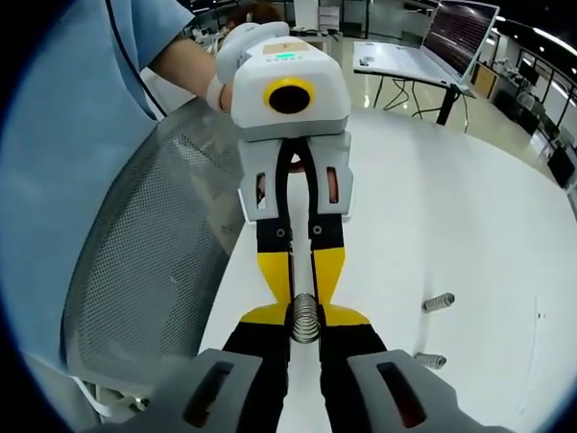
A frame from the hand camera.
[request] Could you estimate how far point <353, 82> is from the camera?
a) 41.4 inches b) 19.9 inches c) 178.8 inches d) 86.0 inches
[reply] d) 86.0 inches
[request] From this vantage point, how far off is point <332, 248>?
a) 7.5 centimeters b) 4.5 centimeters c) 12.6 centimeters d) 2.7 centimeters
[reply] c) 12.6 centimeters
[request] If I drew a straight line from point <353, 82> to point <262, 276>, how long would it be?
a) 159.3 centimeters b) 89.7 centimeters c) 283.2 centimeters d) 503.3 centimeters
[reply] c) 283.2 centimeters
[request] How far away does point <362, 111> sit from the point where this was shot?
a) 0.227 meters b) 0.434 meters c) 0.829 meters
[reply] b) 0.434 meters
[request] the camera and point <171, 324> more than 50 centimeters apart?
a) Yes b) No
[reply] b) No
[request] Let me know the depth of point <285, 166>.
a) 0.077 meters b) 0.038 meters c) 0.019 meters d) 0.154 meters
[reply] d) 0.154 meters
